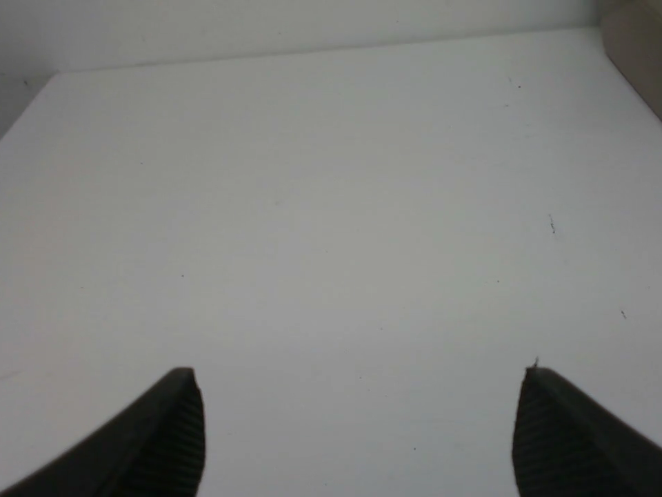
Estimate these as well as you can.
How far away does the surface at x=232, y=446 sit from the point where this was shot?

26.1 cm

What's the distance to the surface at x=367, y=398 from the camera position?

27.1 cm

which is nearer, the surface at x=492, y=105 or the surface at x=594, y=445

The surface at x=594, y=445

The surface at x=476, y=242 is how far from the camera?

34.0 cm

